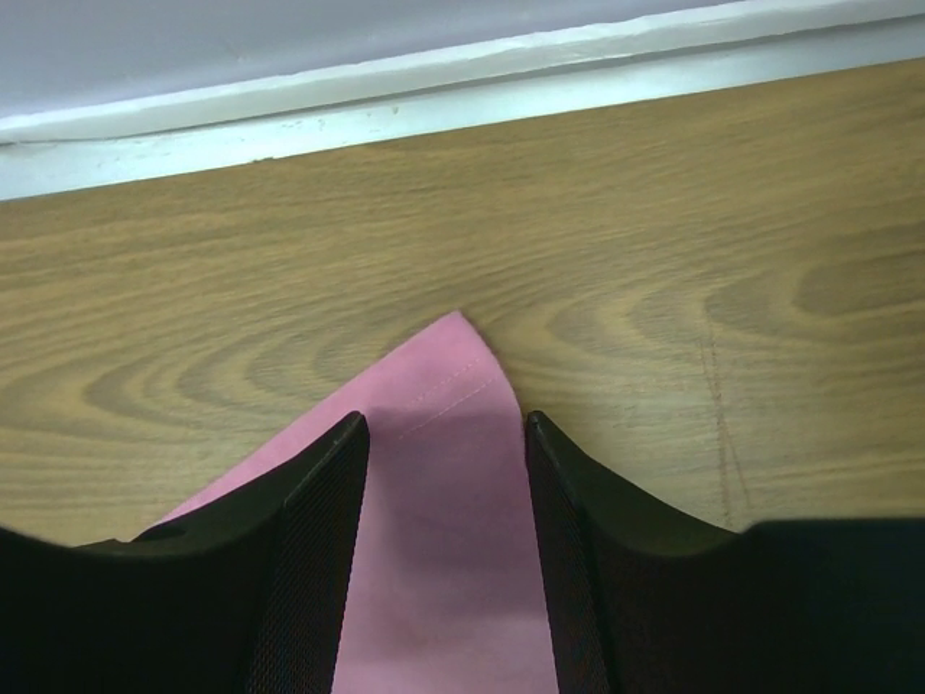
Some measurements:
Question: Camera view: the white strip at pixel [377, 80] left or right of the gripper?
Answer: Left.

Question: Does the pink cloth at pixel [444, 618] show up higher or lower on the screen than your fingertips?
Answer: Lower.

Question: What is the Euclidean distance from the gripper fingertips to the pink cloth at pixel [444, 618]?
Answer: 5.2 centimeters.

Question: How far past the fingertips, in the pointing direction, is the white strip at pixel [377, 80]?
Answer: 8.9 centimeters.

